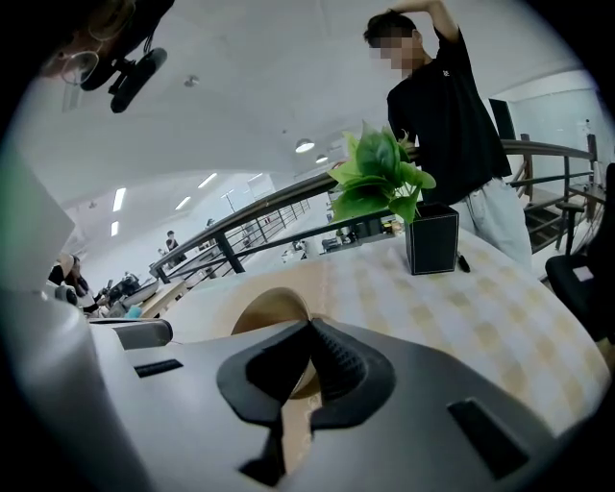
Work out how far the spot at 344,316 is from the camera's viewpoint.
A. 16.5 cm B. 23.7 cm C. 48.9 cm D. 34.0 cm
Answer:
B. 23.7 cm
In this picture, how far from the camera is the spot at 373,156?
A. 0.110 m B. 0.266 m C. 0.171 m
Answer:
C. 0.171 m
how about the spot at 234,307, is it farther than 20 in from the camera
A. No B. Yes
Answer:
A. No
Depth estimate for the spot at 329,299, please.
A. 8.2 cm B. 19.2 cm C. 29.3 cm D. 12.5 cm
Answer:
C. 29.3 cm
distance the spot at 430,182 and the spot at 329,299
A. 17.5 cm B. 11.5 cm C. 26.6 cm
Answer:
C. 26.6 cm
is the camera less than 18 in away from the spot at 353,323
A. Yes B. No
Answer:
A. Yes
